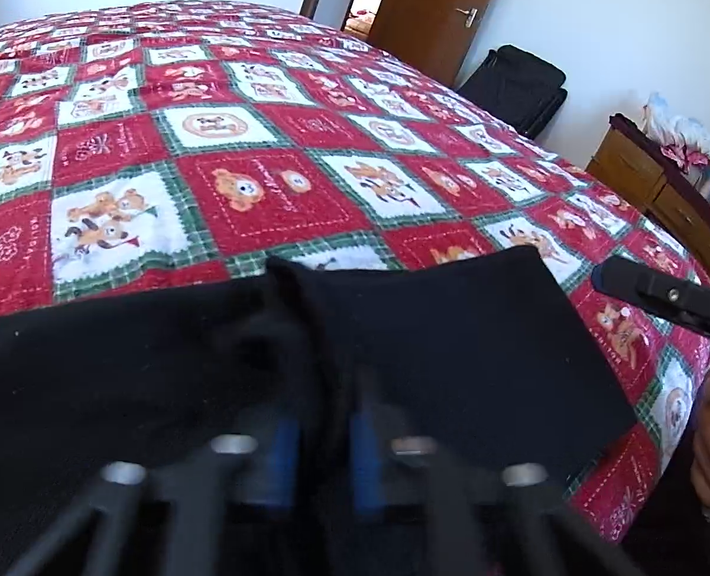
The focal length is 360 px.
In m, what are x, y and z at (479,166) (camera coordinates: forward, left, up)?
(0.382, -0.144, 0.138)

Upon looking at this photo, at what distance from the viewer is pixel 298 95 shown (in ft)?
1.20

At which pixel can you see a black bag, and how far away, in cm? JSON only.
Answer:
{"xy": [518, 87], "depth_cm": 175.9}

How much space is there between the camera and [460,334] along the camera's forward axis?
170 millimetres

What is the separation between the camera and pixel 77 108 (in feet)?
0.74

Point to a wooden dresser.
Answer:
[648, 182]

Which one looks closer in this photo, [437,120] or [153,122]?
[153,122]

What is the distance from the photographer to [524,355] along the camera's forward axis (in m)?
0.17

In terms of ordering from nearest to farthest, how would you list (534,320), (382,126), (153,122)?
1. (534,320)
2. (153,122)
3. (382,126)

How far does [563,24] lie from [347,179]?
90.68 inches

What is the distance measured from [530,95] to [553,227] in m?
1.94

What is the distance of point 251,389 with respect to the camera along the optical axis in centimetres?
11.8

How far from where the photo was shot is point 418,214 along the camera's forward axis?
0.821ft

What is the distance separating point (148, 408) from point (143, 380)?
0.034ft

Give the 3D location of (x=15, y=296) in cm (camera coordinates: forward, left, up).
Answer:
(10.8, 14.9, -0.5)

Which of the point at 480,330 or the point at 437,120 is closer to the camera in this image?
the point at 480,330

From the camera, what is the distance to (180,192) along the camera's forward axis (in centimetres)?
18.5

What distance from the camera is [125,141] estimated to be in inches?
8.18

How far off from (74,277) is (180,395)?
81 millimetres
